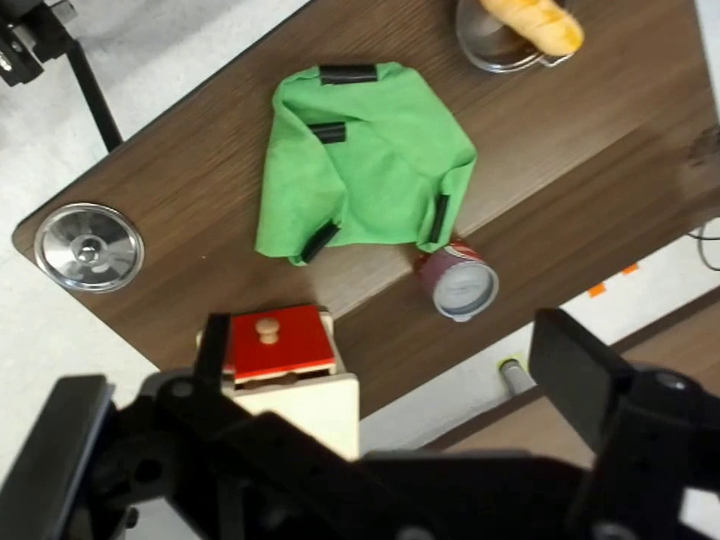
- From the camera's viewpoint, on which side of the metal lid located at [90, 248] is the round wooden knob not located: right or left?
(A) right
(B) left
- (B)
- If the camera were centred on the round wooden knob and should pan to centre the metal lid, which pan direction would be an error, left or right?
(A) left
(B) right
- (B)
